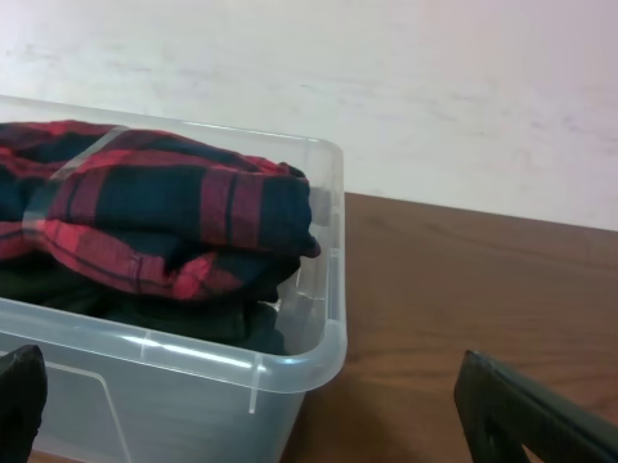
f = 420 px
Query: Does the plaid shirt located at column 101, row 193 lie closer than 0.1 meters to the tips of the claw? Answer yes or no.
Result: no
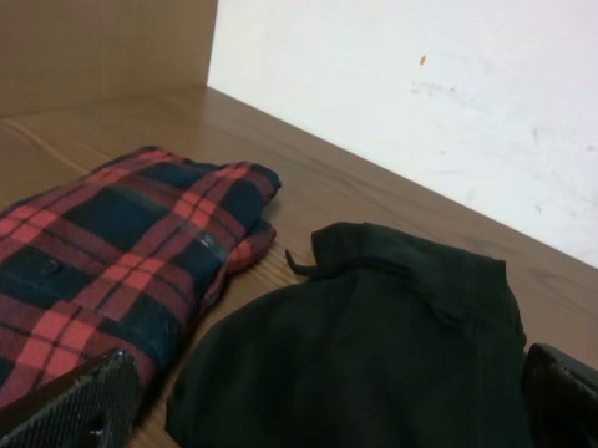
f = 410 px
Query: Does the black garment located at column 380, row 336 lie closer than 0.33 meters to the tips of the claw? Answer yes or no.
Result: yes
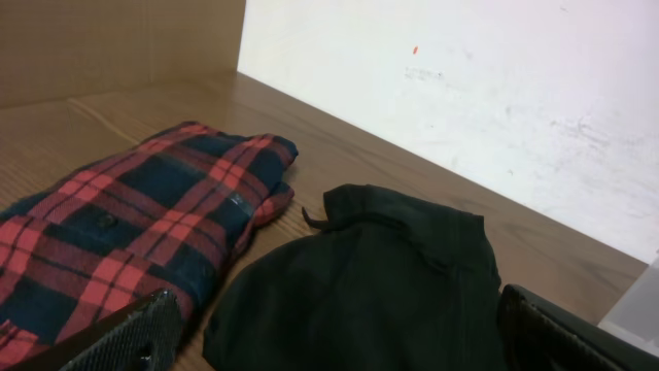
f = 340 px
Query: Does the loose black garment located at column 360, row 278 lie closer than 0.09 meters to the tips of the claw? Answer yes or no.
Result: no
